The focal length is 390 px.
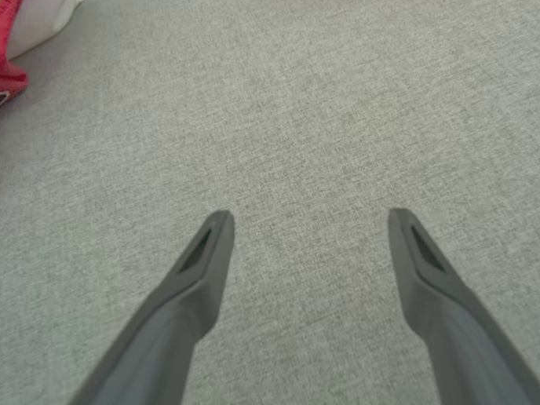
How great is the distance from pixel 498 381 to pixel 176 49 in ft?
0.76

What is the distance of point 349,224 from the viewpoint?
14.6cm

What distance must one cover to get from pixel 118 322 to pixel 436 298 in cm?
11.8

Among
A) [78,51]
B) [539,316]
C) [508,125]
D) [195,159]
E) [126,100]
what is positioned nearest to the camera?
[539,316]

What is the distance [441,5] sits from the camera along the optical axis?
0.20 meters

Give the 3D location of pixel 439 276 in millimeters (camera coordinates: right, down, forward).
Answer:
(36, 16, 81)

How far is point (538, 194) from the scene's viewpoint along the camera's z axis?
0.13 meters

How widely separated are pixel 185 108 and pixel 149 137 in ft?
0.08

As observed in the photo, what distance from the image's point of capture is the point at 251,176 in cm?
16.8

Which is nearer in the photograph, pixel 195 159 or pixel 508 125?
pixel 508 125

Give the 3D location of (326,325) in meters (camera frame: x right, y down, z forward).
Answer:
(0.019, 0.041, 0.131)

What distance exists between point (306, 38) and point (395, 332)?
15.9 centimetres

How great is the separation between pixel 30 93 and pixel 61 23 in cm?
7.4

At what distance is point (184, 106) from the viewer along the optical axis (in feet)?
0.66

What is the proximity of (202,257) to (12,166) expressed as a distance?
172 millimetres

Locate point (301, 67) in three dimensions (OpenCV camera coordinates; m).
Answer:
(0.016, -0.070, 0.197)

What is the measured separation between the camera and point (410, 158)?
0.503 feet

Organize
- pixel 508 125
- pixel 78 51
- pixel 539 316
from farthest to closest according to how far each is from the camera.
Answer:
pixel 78 51
pixel 508 125
pixel 539 316

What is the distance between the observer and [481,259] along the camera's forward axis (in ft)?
0.42

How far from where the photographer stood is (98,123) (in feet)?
0.69

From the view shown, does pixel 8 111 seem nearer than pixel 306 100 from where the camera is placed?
No

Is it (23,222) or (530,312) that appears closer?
(530,312)

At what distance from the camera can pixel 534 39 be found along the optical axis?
17.1 cm
